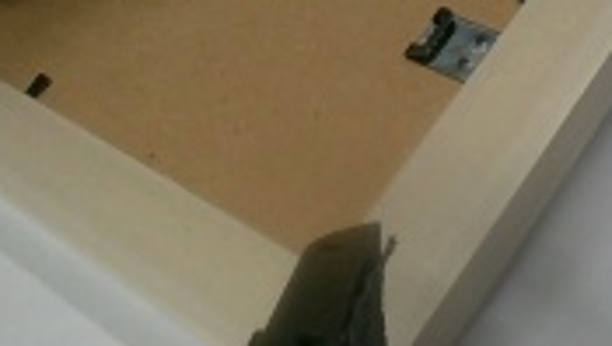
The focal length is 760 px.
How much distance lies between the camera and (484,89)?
14.0 cm

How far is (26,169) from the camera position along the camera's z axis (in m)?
0.179

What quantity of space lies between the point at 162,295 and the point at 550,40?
0.281ft

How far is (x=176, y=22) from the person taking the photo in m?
0.200

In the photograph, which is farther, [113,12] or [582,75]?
[113,12]

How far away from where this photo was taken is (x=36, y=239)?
0.198 metres

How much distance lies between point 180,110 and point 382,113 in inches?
1.93

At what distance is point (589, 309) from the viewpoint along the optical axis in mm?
146

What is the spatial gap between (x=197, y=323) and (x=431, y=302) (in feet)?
0.138

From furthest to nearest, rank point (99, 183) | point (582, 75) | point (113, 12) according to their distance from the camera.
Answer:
point (113, 12) > point (99, 183) > point (582, 75)

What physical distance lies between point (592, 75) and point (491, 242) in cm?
3.8

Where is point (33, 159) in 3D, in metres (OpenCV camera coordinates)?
(-0.059, -0.002, 0.180)

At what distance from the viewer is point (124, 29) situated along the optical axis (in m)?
0.205

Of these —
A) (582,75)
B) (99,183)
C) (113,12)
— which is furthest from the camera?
(113,12)

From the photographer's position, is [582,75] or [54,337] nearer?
[582,75]

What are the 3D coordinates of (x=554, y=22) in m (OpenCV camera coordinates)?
(0.049, -0.029, 0.146)

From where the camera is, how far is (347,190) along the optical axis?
147mm

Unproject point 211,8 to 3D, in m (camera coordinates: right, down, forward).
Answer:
(-0.022, -0.040, 0.199)

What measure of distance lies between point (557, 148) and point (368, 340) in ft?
0.202

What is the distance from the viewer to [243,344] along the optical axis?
0.123 meters

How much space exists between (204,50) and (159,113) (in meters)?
0.020

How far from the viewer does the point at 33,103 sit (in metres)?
0.192
